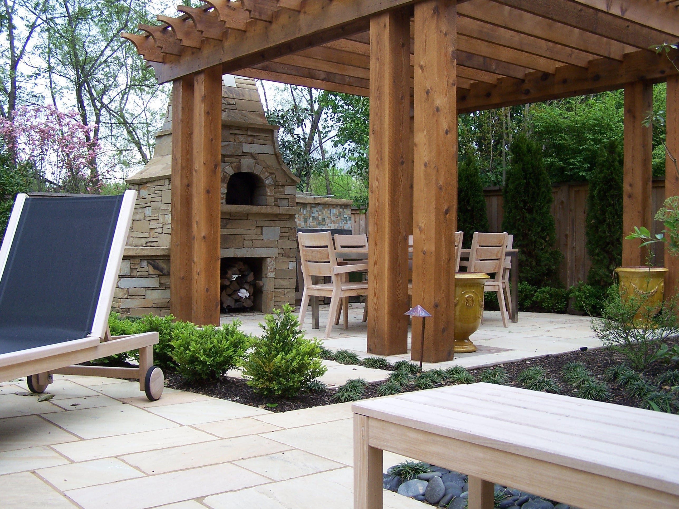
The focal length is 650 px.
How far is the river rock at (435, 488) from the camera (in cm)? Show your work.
Edges: (436, 475), (436, 504)
Real span ≈ 9.6 cm
Apparent span = 504 - 475 = 29 px
Distance = focal length · real span / apparent span = 650 · 9.6 / 29 = 215.2 cm
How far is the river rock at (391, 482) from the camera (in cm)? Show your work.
Edges: (382, 482), (402, 482)
Real span ≈ 7.0 cm
Apparent span = 402 - 382 = 20 px
Distance = focal length · real span / apparent span = 650 · 7.0 / 20 = 227.5 cm
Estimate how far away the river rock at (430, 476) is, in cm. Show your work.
Edges: (417, 478), (442, 473)
Real span ≈ 8.7 cm
Apparent span = √((442 - 417)² + (478 - 473)²) = 25 px
Distance = focal length · real span / apparent span = 650 · 8.7 / 25 = 226.2 cm
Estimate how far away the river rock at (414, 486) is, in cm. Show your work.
Edges: (398, 488), (426, 488)
Real span ≈ 9.5 cm
Apparent span = 426 - 398 = 28 px
Distance = focal length · real span / apparent span = 650 · 9.5 / 28 = 220.5 cm
